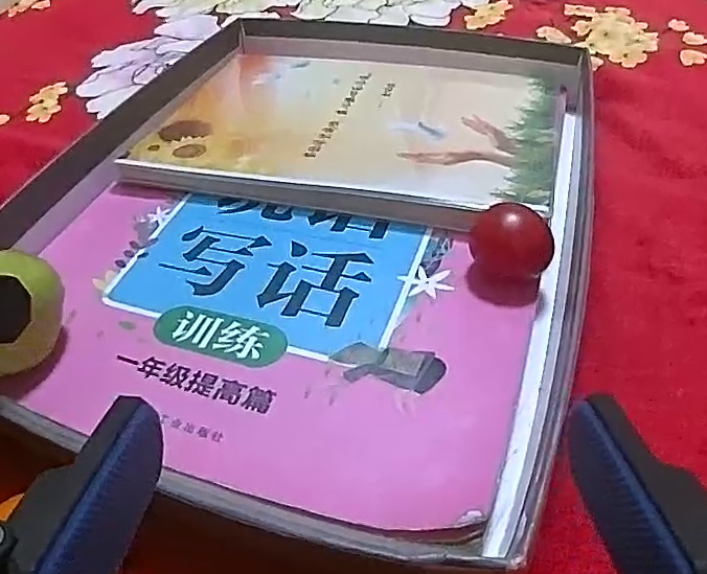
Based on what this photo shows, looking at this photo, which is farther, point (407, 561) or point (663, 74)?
point (663, 74)

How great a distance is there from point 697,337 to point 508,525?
0.333 ft

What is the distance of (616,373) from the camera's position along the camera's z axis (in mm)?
197

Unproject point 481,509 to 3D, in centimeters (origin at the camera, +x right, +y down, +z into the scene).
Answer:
(3.5, 6.2, 16.9)

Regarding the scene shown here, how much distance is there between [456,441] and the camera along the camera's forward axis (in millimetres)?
187

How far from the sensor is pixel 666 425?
0.18m

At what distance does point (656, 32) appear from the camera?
376 mm

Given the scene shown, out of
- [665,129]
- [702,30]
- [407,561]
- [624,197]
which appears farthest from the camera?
[702,30]

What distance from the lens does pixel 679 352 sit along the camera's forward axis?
199 mm

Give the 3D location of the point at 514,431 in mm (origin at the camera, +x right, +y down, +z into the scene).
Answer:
(48, 44, 187)

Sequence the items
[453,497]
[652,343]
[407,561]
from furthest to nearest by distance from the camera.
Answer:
[652,343], [453,497], [407,561]

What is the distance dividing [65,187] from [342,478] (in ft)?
0.62

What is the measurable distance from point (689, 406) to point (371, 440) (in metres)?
0.10

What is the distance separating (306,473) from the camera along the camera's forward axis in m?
0.18

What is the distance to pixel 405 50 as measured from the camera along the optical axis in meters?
0.37

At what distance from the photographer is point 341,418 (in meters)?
0.20

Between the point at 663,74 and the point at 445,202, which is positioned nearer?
the point at 445,202

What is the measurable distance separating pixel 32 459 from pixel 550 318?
0.596 ft

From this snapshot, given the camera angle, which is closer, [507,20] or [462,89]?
[462,89]

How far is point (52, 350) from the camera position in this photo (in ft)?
0.73

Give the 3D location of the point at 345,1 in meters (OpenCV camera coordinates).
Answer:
(-0.007, -0.221, 0.465)

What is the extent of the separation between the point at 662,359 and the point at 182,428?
6.24 inches

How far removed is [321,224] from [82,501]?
194mm
